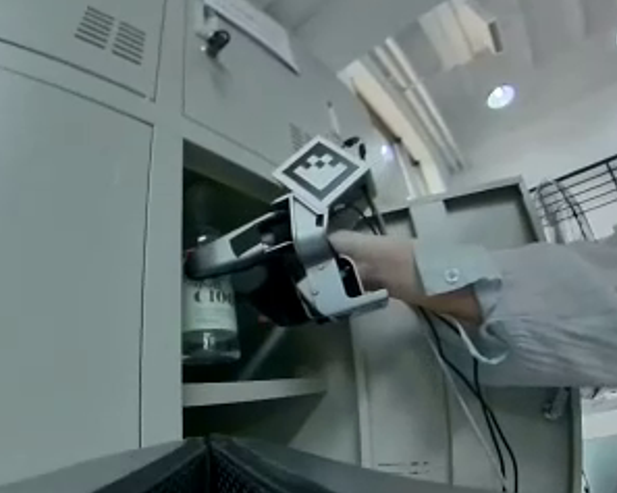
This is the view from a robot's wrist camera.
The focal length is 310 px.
Please tell me whether the point at 408,466 or the point at 441,30 is farther from the camera. -> point at 441,30
Please tell me whether the point at 140,238 or the bottle at 210,317 is farther from the camera. -> bottle at 210,317
Please tell me whether the point at 177,479 or the point at 404,130 is farther from the camera. -> point at 404,130
Please tell me whether the point at 300,132 or the point at 75,302 is farther from the camera. -> point at 300,132
What's the 3D distance the bottle at 210,317 to the point at 300,132? Report lengths in cm. Number only. -> 31.0
